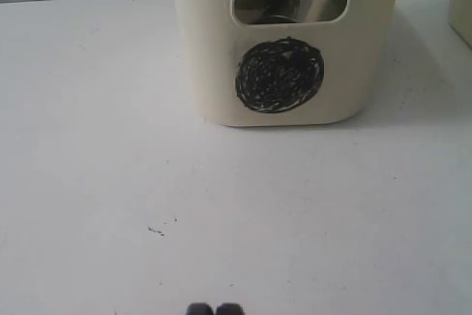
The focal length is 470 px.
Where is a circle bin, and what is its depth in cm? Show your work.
Pixel: (354, 68)
Opposite edges: (187, 63), (376, 63)
Apparent size = 376 - 187 = 189 px
Real size ≈ 14.4 cm
Depth = focal length × real size / apparent size = 470 × 14.4 / 189 = 35.8 cm
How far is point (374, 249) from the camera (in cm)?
29.9
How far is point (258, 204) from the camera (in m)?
0.335
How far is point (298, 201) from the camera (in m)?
0.336
